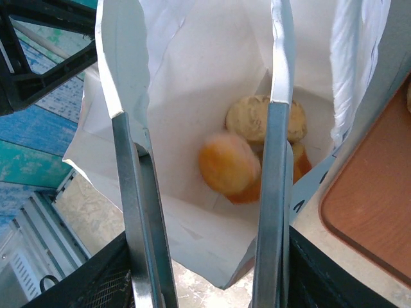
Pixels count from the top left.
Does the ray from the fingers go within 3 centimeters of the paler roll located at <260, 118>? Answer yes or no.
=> No.
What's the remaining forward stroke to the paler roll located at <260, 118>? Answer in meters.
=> 0.201
